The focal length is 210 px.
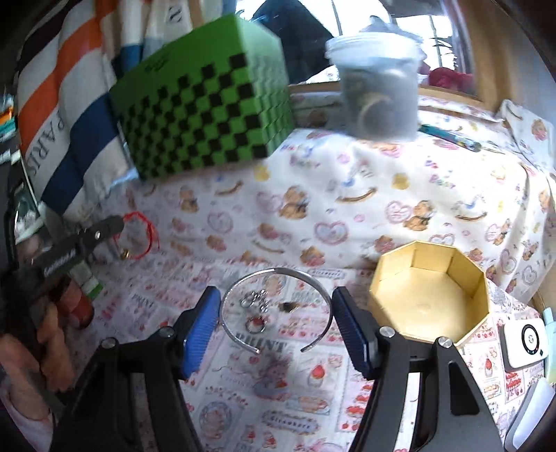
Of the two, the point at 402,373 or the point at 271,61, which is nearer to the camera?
the point at 402,373

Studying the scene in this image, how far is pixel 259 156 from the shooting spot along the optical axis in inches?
6.66

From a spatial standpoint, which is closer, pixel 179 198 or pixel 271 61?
pixel 271 61

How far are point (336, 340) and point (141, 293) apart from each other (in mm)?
262

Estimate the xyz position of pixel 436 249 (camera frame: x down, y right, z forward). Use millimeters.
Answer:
(17, 175, 184)

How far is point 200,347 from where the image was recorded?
80 millimetres

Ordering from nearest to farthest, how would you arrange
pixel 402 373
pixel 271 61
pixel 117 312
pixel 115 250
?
pixel 402 373, pixel 271 61, pixel 117 312, pixel 115 250

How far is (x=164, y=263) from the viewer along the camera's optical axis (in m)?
0.309

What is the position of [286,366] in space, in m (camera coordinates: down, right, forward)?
(0.113, 0.009, 0.158)

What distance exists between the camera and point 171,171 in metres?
0.201

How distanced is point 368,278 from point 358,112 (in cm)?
17.5

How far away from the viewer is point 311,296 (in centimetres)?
21.7

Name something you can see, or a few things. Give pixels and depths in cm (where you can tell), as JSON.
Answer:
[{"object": "silver bangle", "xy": [278, 275]}, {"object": "yellow box", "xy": [429, 306], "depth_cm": 16.4}]

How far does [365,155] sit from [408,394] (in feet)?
0.670

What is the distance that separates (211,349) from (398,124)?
27.7cm

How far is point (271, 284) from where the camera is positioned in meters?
0.243

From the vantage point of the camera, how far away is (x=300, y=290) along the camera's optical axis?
227 mm

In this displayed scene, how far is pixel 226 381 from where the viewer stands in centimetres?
15.2
